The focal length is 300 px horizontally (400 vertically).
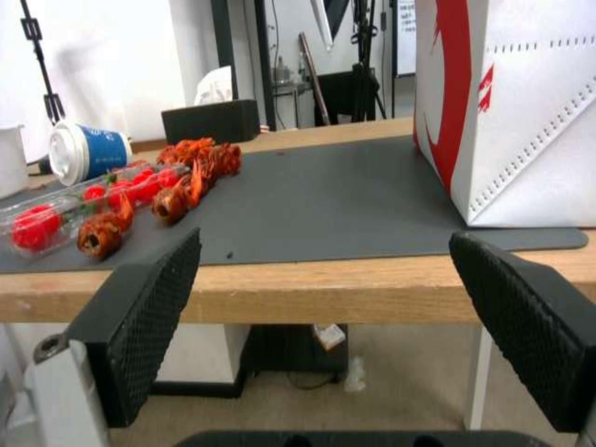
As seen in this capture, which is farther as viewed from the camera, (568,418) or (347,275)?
(347,275)

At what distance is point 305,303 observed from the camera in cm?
21.1

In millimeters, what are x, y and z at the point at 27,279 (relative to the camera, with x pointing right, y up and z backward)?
(-251, -39, -271)

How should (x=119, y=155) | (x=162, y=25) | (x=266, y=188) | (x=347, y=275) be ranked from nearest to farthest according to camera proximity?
1. (x=347, y=275)
2. (x=266, y=188)
3. (x=119, y=155)
4. (x=162, y=25)

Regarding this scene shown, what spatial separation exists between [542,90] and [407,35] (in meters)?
2.608

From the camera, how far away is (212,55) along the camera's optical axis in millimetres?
1065

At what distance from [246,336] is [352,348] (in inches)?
18.61

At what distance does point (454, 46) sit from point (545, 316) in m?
0.231

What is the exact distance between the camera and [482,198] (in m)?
0.234

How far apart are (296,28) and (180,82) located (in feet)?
6.744

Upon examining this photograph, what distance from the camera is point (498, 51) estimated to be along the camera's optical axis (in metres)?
0.205

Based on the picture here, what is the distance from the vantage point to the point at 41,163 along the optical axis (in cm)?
76.5

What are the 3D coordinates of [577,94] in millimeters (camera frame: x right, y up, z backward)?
(191, 66, -207)

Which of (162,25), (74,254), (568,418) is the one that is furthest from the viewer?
(162,25)

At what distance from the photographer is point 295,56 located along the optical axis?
2.712 metres

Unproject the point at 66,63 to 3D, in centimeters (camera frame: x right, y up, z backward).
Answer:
(-73.3, 37.3, -92.4)

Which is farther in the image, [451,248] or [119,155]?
[119,155]

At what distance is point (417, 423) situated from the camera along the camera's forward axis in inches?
39.83

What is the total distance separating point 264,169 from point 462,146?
313 mm

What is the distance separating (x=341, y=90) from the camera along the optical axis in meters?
2.647

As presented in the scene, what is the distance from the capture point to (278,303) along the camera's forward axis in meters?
0.215

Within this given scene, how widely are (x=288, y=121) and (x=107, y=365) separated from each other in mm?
1909

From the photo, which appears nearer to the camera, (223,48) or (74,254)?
(74,254)
